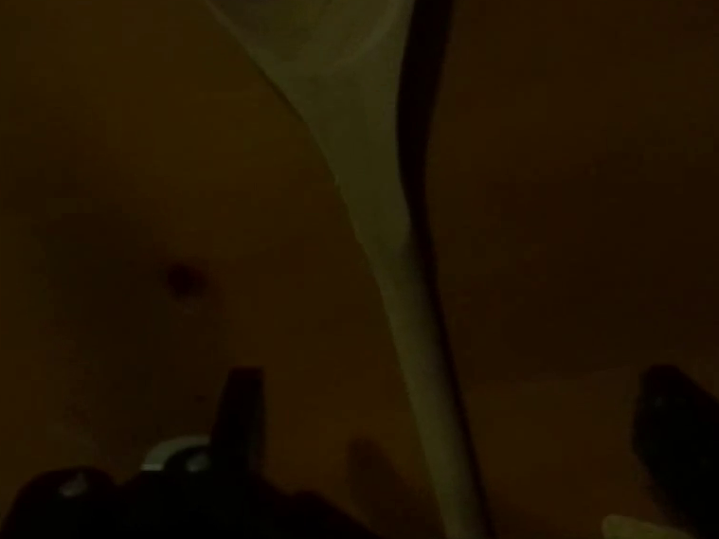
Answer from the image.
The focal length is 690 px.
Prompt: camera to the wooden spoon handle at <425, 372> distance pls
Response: 18.9 centimeters

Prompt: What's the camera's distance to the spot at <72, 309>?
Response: 19.2 centimeters

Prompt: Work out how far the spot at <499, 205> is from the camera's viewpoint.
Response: 17.5 centimeters

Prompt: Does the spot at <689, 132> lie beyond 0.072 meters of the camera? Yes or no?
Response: yes

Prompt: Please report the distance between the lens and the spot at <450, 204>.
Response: 17.6 centimeters

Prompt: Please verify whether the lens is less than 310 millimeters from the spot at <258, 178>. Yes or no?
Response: yes

